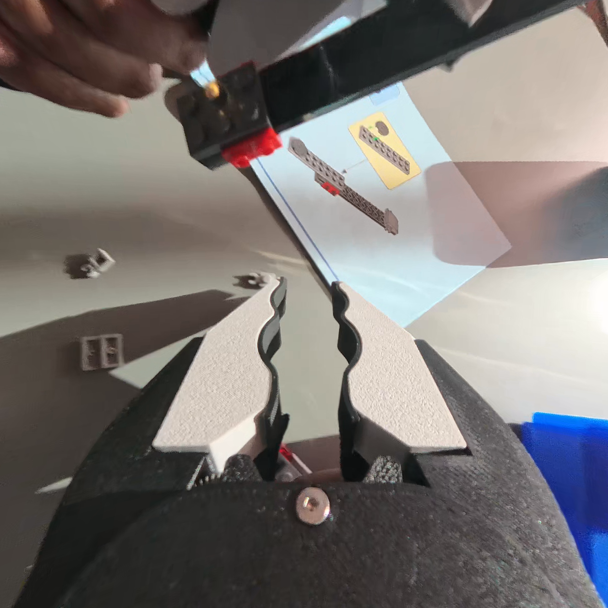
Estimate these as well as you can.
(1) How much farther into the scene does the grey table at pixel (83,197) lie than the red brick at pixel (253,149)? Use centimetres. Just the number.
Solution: 8
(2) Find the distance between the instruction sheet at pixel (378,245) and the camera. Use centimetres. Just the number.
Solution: 18
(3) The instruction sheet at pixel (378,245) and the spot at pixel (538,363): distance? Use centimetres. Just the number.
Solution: 13
